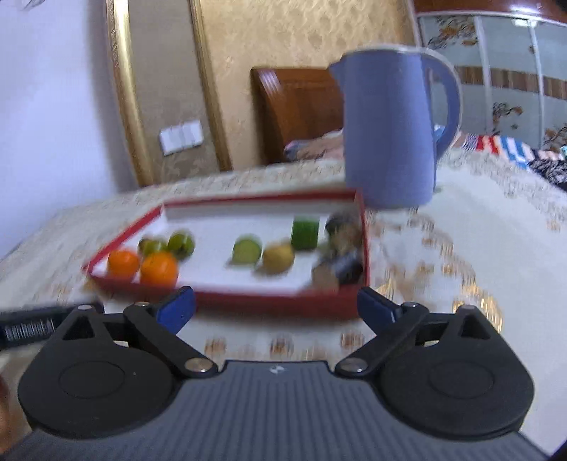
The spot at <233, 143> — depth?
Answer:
Roughly 115.9 cm.
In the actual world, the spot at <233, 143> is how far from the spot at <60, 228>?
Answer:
Roughly 83.1 cm.
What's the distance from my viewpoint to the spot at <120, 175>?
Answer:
Estimated at 91.8 cm.
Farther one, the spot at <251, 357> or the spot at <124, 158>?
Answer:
The more distant is the spot at <124, 158>.
